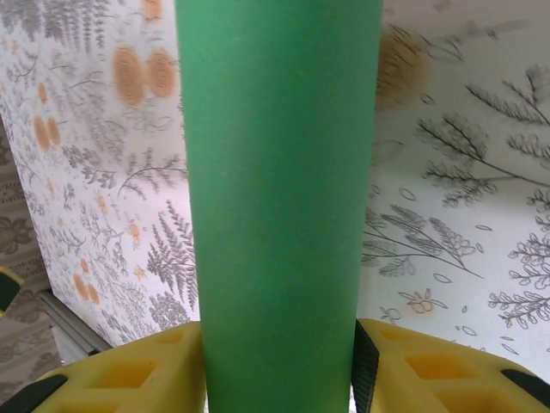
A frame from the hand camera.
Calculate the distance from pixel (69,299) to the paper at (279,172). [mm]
~578 mm.
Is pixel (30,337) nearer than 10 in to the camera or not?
No.
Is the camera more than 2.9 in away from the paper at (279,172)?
No.
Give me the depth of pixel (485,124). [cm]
~11.2 cm.
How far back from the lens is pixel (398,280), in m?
~0.149 m.
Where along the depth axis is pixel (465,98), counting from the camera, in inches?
~4.5 in.
